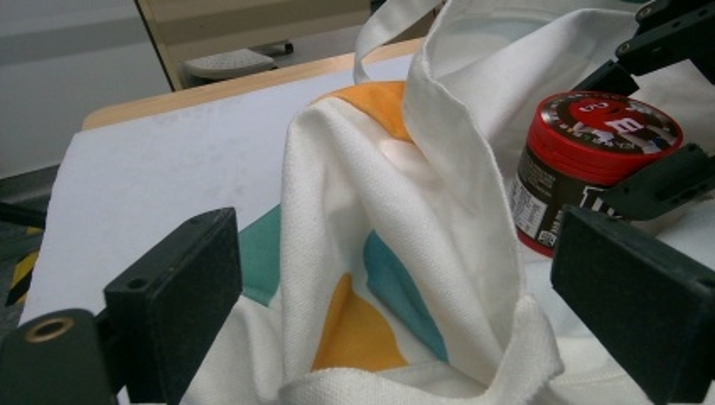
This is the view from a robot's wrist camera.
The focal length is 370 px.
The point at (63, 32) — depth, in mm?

Estimated at 1067 mm.

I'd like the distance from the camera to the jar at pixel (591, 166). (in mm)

It's 163 mm away.

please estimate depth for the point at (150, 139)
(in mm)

Somewhere near 329 mm.

